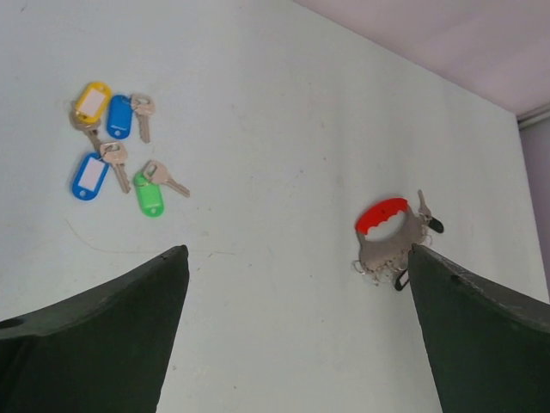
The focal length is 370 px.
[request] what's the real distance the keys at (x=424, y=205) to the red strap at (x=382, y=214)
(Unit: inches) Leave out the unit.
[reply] 4.6
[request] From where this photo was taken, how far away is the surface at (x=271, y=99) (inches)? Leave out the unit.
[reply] 19.6
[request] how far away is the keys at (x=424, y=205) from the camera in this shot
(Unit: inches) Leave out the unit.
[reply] 23.7
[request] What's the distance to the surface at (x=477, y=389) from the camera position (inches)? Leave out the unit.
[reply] 3.4
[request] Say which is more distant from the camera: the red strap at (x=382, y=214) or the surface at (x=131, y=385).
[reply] red strap at (x=382, y=214)
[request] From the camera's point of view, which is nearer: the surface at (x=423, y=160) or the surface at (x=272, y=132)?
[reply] surface at (x=272, y=132)
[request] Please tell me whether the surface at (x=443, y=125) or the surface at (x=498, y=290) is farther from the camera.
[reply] surface at (x=443, y=125)
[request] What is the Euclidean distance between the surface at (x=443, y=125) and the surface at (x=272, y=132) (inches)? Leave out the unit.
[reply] 15.3
